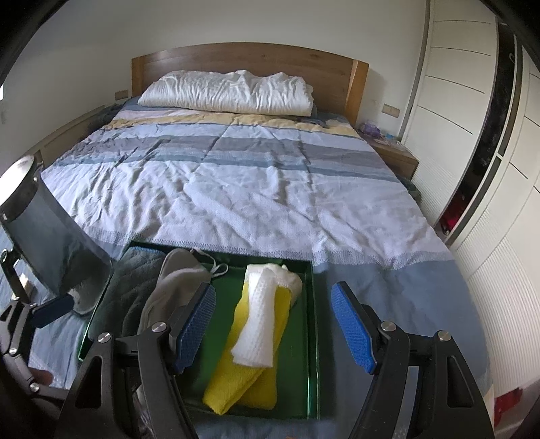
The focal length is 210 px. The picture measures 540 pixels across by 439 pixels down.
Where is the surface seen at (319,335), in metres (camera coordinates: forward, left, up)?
(0.242, -0.061, -0.131)

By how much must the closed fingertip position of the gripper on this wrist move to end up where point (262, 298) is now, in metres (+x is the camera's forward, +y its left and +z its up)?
(0.077, 0.011, -0.030)

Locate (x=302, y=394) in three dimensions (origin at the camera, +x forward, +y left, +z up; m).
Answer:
(0.193, -0.037, -0.192)

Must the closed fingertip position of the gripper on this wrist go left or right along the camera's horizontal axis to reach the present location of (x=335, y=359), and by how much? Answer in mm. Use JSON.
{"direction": "right", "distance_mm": 80}

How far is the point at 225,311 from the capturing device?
0.878ft

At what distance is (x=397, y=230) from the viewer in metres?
0.419

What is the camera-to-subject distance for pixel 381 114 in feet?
4.413

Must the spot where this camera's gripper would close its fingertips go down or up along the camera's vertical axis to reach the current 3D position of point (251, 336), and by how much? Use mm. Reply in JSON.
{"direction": "down", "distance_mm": 68}

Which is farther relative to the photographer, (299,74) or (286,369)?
(299,74)

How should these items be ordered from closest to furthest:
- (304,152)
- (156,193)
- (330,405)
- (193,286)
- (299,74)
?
(330,405)
(193,286)
(156,193)
(304,152)
(299,74)

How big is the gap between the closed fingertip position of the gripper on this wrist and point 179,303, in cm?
15.0

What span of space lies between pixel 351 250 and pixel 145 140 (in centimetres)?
86.9

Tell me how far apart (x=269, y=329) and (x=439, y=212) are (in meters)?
1.400

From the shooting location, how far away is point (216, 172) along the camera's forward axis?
524 mm

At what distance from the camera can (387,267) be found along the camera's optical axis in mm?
352

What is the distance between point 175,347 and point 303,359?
0.701 ft

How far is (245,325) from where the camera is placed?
8.16 inches

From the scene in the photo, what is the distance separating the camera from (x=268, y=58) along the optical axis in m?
1.076

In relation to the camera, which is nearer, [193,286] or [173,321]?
[173,321]

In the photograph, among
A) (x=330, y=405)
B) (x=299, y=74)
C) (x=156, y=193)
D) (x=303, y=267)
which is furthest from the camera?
(x=299, y=74)

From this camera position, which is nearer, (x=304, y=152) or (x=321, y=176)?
(x=321, y=176)

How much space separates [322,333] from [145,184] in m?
0.506

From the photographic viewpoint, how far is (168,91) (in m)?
0.904

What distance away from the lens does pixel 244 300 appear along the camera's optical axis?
0.250m

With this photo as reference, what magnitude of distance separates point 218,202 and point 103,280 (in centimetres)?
27.7

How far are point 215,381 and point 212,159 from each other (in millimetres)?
567

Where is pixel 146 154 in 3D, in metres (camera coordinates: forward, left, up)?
(0.593, 0.427, 0.266)
